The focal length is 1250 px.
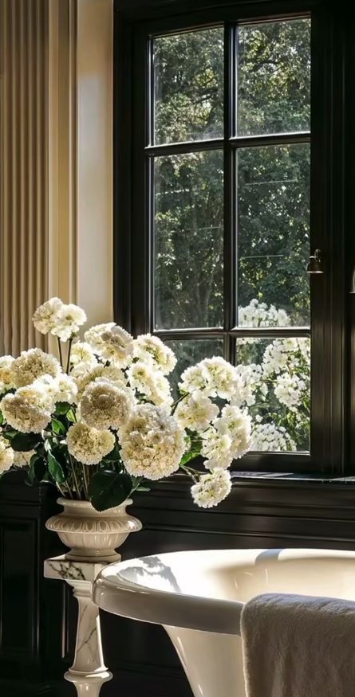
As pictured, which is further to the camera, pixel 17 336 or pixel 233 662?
pixel 17 336

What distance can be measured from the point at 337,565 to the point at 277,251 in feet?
3.70

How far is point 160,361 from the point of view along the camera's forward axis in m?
3.41

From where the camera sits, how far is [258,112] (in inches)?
153

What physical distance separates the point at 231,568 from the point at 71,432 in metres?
0.53

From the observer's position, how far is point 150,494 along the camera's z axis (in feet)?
12.7

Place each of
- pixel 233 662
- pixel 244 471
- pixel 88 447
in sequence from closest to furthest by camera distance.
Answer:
1. pixel 233 662
2. pixel 88 447
3. pixel 244 471

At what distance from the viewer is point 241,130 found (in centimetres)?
392

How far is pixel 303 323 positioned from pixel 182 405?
667 millimetres

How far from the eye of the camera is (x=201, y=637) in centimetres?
271

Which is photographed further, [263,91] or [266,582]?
[263,91]

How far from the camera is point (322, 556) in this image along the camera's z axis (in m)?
3.13

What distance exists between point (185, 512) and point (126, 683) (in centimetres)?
58

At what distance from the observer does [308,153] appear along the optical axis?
149 inches

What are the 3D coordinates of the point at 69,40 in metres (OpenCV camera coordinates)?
(-0.34, -0.99, 4.01)

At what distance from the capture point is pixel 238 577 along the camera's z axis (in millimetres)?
3098

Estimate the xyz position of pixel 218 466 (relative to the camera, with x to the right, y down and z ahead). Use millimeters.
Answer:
(106, 308, 3255)

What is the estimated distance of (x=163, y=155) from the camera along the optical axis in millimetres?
4104

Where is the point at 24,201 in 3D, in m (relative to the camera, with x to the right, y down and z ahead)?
(-0.49, -0.47, 4.04)

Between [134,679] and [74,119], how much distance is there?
178cm

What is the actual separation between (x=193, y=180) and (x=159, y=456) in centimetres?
123

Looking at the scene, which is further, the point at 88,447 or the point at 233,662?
the point at 88,447

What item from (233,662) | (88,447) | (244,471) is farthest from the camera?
(244,471)
